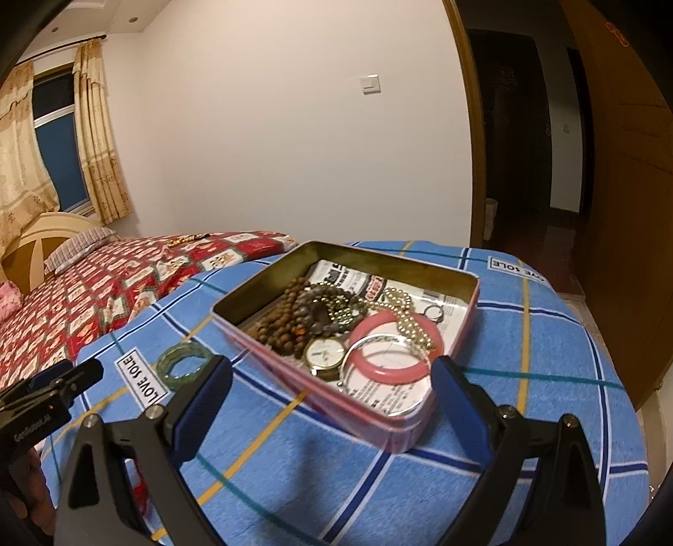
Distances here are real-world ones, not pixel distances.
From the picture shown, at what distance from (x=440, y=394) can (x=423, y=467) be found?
2.40 inches

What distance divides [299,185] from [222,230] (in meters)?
0.821

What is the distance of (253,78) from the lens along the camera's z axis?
1064 millimetres

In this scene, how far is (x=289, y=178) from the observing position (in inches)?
53.50

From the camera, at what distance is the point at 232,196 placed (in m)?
1.608

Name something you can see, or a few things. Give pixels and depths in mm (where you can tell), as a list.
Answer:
- green jade bangle (183, 361)
- pink bangle (391, 361)
- watch (325, 352): 197 mm
- dark doorway (517, 139): 1643 mm
- pink tin (370, 399)

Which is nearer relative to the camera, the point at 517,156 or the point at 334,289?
the point at 334,289

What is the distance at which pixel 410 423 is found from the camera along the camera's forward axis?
0.353ft

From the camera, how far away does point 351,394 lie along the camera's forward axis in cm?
17.2

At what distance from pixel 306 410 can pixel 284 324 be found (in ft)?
0.255

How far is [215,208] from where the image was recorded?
174.3cm

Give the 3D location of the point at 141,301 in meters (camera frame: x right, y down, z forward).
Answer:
(-0.304, 0.024, 0.340)

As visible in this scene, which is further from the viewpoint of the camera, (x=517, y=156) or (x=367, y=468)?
(x=517, y=156)

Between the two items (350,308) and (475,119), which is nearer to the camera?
(350,308)

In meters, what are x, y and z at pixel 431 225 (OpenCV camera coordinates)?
(0.506, -0.302, 1.171)

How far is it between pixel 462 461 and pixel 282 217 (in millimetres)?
1561

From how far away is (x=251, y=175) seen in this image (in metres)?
1.450

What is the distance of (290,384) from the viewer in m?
0.167
